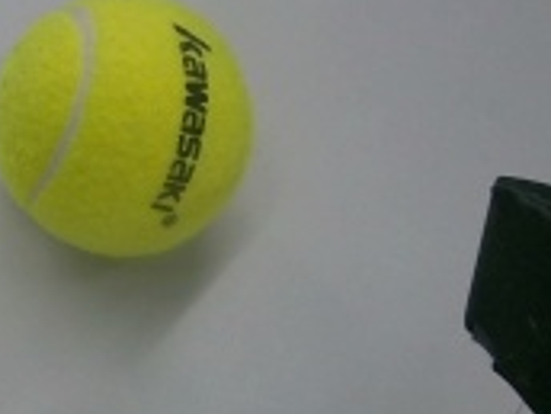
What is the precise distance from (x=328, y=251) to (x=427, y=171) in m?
0.055

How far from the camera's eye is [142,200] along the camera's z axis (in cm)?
15.5

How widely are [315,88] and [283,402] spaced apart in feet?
0.389

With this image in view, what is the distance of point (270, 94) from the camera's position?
248 mm

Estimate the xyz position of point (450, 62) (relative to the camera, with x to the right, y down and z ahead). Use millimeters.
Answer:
(65, -55, 290)

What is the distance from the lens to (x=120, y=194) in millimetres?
153

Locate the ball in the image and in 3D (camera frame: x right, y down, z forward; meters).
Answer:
(123,120), at (-0.033, -0.019, 0.148)

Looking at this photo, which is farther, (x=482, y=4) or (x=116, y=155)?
(x=482, y=4)

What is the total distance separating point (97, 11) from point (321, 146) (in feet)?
0.343

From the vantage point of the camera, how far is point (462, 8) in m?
0.313

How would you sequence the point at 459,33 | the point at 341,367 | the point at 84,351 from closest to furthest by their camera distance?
the point at 84,351, the point at 341,367, the point at 459,33

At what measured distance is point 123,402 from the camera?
0.556ft

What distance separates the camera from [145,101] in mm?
149

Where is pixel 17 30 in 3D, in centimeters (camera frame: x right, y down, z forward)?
(-8.7, -6.0, 23.0)

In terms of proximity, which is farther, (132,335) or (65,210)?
(132,335)

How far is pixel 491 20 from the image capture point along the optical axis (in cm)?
31.4

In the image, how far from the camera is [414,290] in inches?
8.70
